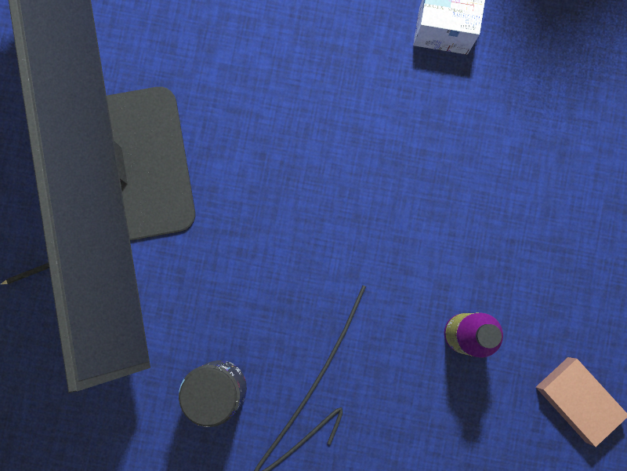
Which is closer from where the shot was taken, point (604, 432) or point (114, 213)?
point (114, 213)

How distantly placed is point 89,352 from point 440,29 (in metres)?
0.68

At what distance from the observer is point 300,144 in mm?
1291

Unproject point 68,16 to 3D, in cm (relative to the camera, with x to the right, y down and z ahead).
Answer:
(-29.2, -26.1, 103.1)

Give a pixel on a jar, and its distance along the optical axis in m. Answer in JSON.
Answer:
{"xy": [212, 393], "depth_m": 1.109}

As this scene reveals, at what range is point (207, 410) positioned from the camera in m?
1.11

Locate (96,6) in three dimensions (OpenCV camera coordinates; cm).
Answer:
(-32.8, -34.6, 131.0)

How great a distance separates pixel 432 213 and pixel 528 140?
0.18m

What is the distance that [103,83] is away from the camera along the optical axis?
1171 mm

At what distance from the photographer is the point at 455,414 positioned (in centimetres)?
125.5

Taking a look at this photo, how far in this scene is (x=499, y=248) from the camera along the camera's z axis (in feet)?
4.19

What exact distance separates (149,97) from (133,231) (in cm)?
20.1

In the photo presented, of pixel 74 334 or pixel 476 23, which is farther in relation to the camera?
pixel 476 23

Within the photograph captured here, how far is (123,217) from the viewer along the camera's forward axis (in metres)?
1.15

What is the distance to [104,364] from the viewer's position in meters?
0.90

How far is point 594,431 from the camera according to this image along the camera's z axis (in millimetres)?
1210

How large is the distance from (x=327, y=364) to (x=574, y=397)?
1.151 ft
